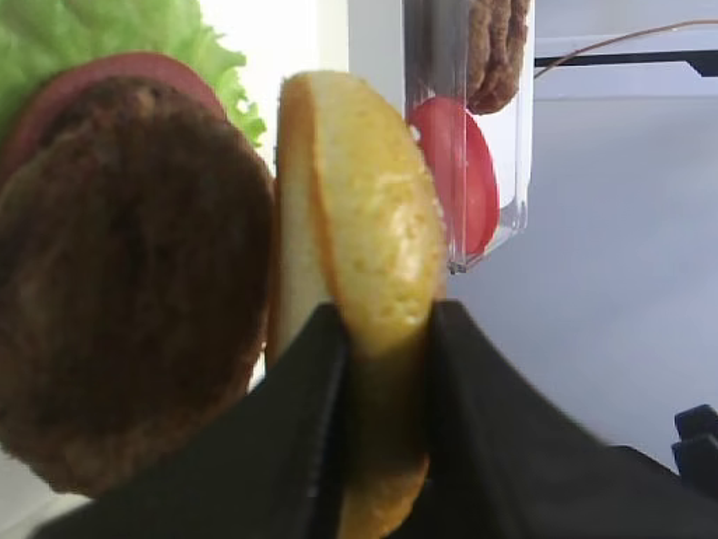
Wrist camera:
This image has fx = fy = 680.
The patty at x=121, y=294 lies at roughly 13.6 cm from the camera.
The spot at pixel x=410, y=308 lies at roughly 10.6 cm from the camera.
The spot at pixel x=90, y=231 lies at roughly 12.7 cm from the camera.
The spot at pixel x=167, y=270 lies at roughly 14.7 cm from the camera.
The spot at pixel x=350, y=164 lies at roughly 10.9 cm from the camera.
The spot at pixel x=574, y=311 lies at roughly 152.2 cm from the camera.
